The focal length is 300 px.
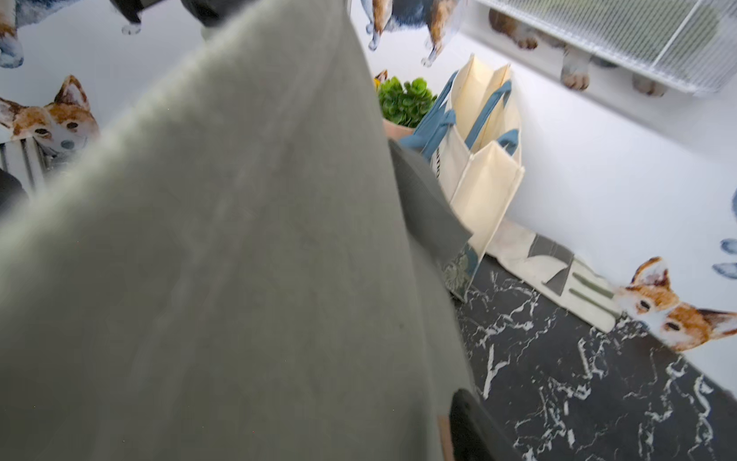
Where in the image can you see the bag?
[231, 242]

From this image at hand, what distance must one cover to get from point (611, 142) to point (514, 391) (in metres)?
0.407

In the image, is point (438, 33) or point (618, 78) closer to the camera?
point (618, 78)

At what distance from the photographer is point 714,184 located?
426 mm

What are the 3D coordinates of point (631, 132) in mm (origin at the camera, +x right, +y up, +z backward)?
(415, 144, -473)

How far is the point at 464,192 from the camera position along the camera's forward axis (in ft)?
1.225

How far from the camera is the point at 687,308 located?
0.498 m

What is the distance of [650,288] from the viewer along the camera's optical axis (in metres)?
0.528

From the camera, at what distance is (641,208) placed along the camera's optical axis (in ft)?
1.631

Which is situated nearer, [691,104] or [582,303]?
[691,104]

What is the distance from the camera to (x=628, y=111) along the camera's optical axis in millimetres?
467

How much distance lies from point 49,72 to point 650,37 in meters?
0.928

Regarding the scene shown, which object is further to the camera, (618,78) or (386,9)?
(386,9)

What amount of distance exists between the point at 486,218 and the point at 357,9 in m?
0.696

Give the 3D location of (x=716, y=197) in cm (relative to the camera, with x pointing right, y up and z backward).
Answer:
(50.0, 4.4, -42.9)

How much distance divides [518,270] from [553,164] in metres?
0.203

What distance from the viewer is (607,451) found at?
387mm

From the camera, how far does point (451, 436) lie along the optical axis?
0.287 feet
